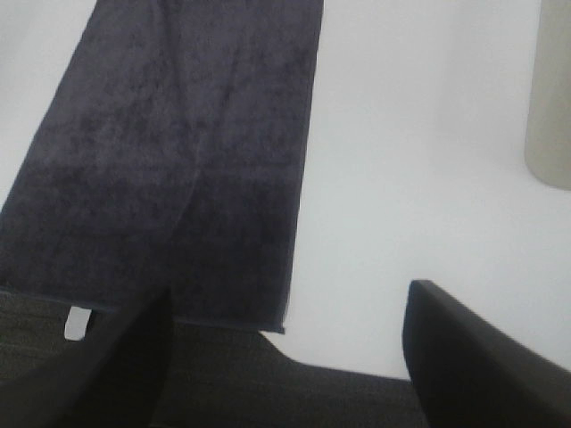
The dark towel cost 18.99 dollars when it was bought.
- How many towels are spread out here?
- There is one towel.
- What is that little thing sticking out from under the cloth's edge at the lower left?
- A small white tag
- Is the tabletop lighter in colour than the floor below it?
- Yes, the tabletop is much lighter than the floor.
- Say the depth of the flat charcoal towel at (179, 160). [cm] A rough figure will do. Answer in JSON.
- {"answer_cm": 45}
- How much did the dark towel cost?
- The dark towel cost 18.99 dollars.
- Which is closer to the camera if you compare the small white tag at (77, 322) and the spot at (127, 152)? Answer in JSON.
- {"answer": "small white tag at (77, 322)"}
